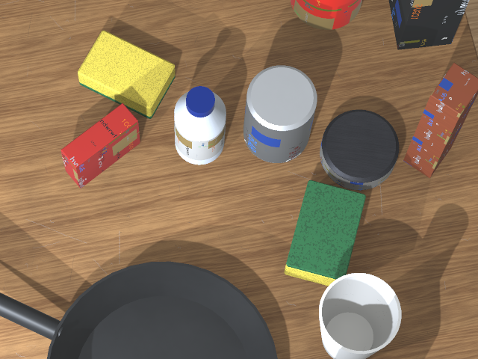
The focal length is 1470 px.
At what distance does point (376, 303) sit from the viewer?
152.5 centimetres

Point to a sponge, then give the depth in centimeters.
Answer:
(325, 233), 156.7 centimeters

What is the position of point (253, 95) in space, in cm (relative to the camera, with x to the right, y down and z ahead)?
(1.5, -8.8, 154.0)

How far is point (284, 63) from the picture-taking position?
167.2cm

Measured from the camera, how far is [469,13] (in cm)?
244.6

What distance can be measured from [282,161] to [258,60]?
5.02 inches

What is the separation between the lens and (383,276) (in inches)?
62.83

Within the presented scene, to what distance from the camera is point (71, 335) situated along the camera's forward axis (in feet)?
5.044

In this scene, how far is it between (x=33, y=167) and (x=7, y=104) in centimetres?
8.1

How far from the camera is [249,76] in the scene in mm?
1666

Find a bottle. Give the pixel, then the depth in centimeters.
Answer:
(199, 126), 153.7 centimeters

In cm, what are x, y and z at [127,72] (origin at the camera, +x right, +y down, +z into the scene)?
(-12.3, -11.8, 162.6)

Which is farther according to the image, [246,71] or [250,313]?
[246,71]

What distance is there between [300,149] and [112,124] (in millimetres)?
210

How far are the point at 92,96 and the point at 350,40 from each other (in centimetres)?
30.1

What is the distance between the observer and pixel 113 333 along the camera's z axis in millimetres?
1562

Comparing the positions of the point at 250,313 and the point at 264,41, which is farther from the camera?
the point at 264,41

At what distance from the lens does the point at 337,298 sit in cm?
152.6
